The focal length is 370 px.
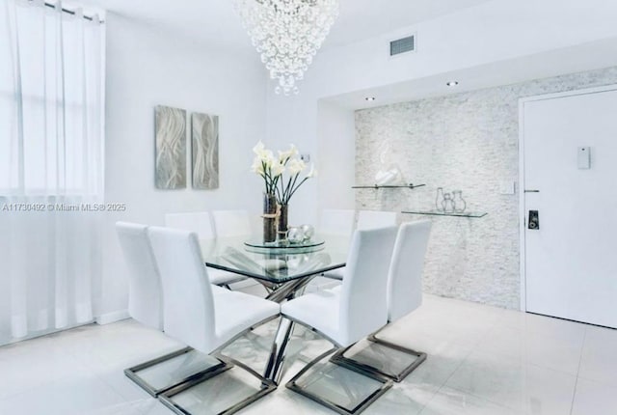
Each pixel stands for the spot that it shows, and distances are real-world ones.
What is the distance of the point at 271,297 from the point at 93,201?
5.90 feet

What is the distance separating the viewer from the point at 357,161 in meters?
4.76

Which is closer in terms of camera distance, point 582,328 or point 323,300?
point 323,300

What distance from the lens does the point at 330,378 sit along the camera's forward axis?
91.3 inches

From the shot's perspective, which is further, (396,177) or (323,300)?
(396,177)

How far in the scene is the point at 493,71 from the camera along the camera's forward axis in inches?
128

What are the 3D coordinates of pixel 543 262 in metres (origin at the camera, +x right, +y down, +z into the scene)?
(2.18, 0.50, 3.47)

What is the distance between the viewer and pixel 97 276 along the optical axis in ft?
10.8

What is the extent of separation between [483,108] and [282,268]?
2.84m

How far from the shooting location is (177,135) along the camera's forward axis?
3.78m

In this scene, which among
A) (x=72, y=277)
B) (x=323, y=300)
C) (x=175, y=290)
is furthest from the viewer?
(x=72, y=277)

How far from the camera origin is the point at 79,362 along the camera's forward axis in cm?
255

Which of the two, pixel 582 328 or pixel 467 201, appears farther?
pixel 467 201

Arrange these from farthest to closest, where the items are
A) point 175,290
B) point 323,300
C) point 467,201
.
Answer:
point 467,201 → point 323,300 → point 175,290

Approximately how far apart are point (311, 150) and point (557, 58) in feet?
7.98

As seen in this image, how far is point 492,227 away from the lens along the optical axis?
3754 millimetres

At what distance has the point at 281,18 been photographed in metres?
2.48

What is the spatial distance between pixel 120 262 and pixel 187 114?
161 centimetres

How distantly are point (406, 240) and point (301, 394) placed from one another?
107 centimetres

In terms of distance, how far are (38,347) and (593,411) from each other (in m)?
3.60

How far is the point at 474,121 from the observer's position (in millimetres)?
3820

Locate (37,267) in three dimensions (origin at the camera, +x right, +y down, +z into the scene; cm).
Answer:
(-213, 47, 294)

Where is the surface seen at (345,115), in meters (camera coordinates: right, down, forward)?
(0.46, -1.15, 4.68)
